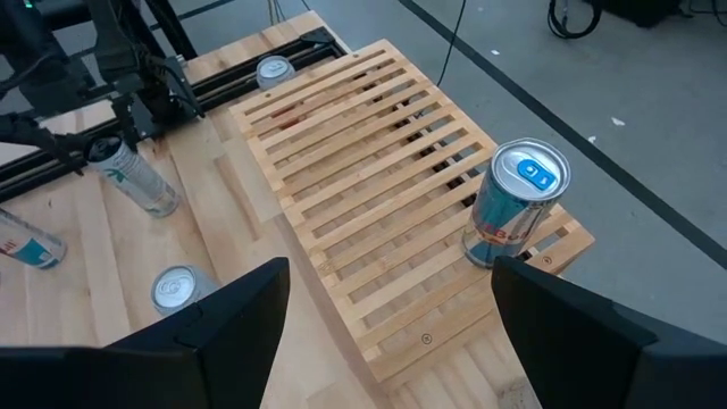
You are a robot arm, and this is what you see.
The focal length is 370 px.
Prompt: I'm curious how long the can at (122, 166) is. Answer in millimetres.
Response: ~156 millimeters

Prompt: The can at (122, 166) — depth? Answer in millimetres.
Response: ~515 millimeters

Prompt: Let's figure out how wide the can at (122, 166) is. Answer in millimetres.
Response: ~54 millimeters

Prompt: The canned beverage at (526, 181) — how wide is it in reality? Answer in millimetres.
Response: ~50 millimeters

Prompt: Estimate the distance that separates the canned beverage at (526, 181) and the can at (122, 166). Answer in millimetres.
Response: ~523 millimeters

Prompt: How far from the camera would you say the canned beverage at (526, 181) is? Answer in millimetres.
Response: ~248 millimeters

